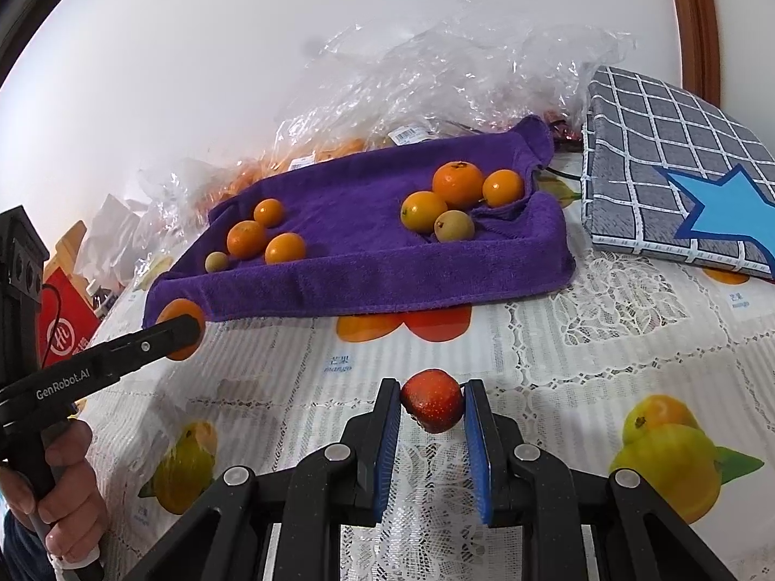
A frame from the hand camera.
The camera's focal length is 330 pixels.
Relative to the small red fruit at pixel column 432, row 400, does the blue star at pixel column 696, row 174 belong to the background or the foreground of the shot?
The background

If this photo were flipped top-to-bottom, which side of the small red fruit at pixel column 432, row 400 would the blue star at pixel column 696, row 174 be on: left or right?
Right

